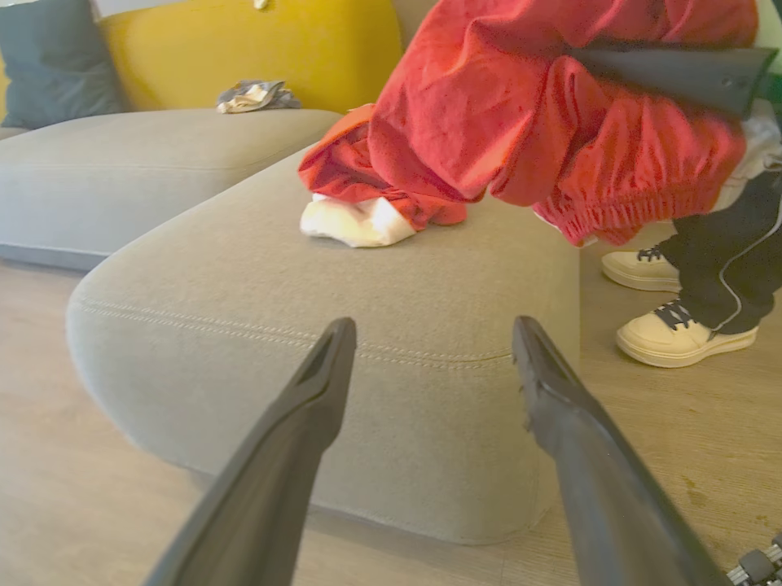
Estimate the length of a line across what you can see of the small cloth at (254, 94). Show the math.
Actual size ≈ 19.7 cm
Endpoints: (218, 98), (291, 92)
Apparent size = √((291 - 218)² + (98 - 92)²) = 73 px
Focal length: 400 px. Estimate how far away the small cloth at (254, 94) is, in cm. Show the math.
Distance = focal length × actual size / apparent size = 400 × 19.7 / 73 = 107.9 cm
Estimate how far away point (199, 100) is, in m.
1.275
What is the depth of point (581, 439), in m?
0.073
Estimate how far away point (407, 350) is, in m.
0.320
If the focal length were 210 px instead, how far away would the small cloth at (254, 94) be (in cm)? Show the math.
Distance = focal length × actual size / apparent size = 210 × 19.7 / 73 = 56.7 cm
